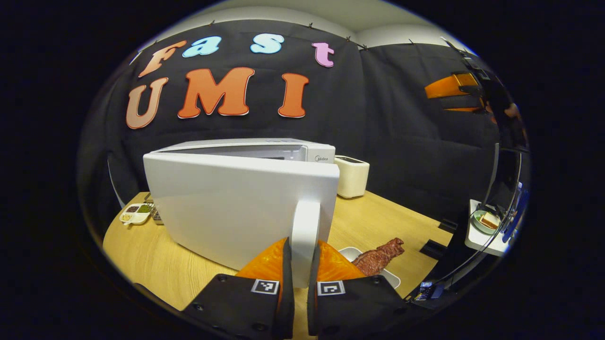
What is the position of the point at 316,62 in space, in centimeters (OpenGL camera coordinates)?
(9.0, 80.5, -71.9)

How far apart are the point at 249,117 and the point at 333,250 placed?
735mm

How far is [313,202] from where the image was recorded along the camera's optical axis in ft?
0.424

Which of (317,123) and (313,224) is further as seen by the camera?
(317,123)

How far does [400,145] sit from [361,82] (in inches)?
24.14

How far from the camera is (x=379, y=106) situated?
0.901 m

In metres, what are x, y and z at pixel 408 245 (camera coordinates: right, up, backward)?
(0.279, -0.218, -0.285)

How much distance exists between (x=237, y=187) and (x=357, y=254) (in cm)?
28.0

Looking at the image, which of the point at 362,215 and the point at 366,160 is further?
the point at 366,160

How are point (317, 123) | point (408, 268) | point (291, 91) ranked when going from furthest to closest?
point (317, 123)
point (291, 91)
point (408, 268)

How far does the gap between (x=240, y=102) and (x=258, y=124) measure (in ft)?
0.526

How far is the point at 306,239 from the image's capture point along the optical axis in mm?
102

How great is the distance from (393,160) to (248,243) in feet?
3.257

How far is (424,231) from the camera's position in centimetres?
33.3

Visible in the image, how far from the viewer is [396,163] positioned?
84.9 centimetres

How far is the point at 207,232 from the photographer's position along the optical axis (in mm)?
155

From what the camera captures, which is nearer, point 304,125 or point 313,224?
point 313,224

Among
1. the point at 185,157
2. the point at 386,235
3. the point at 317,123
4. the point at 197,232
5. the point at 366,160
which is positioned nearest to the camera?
the point at 185,157

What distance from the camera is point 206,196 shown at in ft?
0.445

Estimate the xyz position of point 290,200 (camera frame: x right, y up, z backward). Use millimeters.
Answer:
(-10, -27, -130)

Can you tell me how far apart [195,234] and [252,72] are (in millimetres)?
813

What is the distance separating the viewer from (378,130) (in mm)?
937

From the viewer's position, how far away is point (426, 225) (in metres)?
0.360
